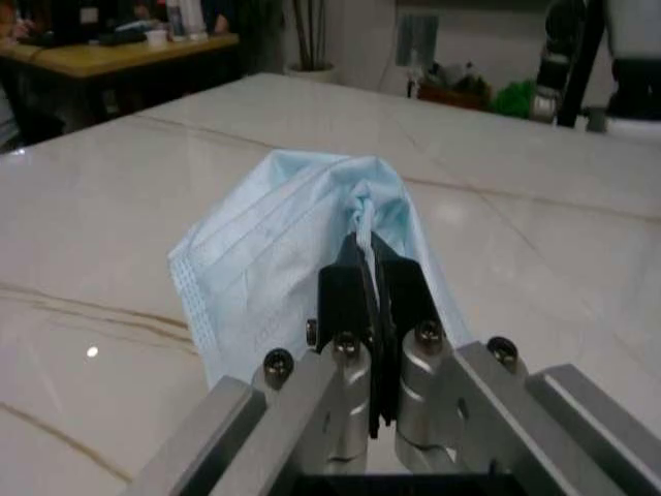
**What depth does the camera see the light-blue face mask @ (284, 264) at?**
Roughly 6.1 in.

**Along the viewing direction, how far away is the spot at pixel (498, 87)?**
It's about 80.4 in away.

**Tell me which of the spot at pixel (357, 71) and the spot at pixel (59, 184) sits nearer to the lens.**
It looks like the spot at pixel (59, 184) is nearer.

